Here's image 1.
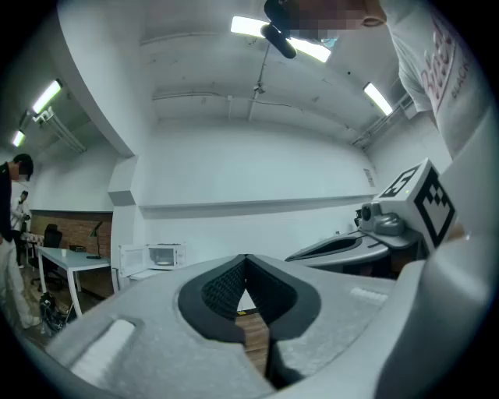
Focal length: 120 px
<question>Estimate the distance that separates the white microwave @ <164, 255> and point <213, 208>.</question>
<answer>Around 0.85 m.</answer>
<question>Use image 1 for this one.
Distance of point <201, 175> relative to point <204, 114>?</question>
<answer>Around 1.26 m.</answer>
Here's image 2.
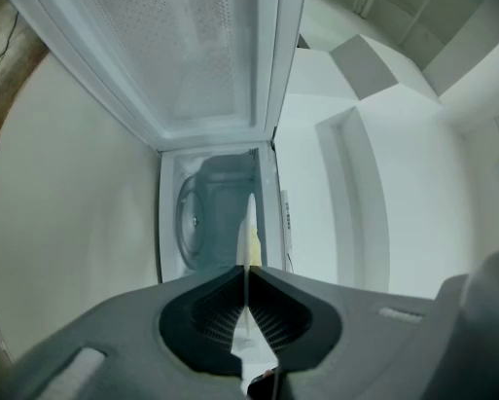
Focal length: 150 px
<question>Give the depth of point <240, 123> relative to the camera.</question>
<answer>Around 0.23 m.</answer>
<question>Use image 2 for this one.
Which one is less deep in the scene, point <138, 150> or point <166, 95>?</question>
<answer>Point <166, 95>.</answer>
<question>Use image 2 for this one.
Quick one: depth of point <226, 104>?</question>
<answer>Around 0.19 m.</answer>
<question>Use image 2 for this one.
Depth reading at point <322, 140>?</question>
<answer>Around 0.66 m.</answer>
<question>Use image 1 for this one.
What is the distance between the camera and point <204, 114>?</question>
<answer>Around 1.79 m.</answer>
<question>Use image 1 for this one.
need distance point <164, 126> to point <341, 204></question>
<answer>Around 3.73 m.</answer>
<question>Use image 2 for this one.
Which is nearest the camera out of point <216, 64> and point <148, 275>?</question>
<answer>Point <216, 64>.</answer>
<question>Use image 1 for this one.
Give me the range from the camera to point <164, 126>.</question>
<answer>Around 1.60 m.</answer>
